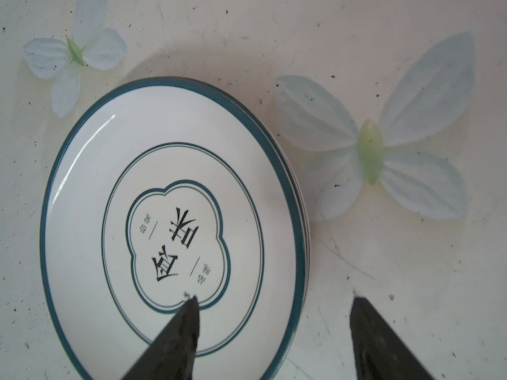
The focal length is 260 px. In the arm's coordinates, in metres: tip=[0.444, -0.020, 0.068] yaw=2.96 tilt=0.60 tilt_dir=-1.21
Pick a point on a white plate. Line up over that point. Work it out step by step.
White plate: pixel (174, 214)
Going straight down, the gripper lands at: (292, 283)
Offset right in the image ≈ -0.076 m
Offset up in the image ≈ 0.026 m
Image right, in the arm's axes = (cos(yaw), sin(yaw)) = (cos(2.96), sin(2.96)) = (-0.984, 0.181)
Image up, in the arm's axes = (-sin(yaw), cos(yaw)) = (-0.181, -0.984)
Move = offset right × image right + offset up × image up = -0.076 × (-0.984, 0.181) + 0.026 × (-0.181, -0.984) = (0.070, -0.039) m
New position = tip + move = (0.444, -0.020) + (0.070, -0.039) = (0.514, -0.059) m
Length of the move = √(0.070² + (-0.039)²) = 0.080 m
Lined up before moving (within 0.02 m)? 0.080 ≥ 0.02, so no
